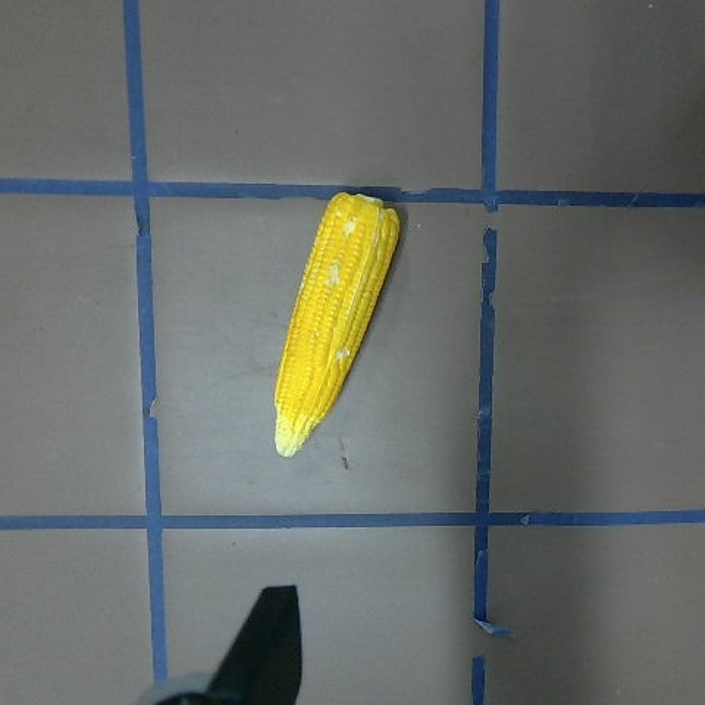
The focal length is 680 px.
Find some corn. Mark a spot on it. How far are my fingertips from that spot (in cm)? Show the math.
Where the fingertips would meet: pixel (501, 598), depth ≈ 16.0 cm
Corn: pixel (359, 231), depth ≈ 43.7 cm
Forward = object depth − fingertip depth = 43.7 − 16.0 = 27.7 cm
Right of the fingertips ≈ -7.1 cm
Down from the fingertips ≈ -13.6 cm
Total distance = √(forward² + right² + down²) = √(27.7² + (-7.1)² + (-13.6)²) = 31.7 cm
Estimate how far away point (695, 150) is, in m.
0.48
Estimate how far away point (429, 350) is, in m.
0.49
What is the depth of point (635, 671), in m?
0.54
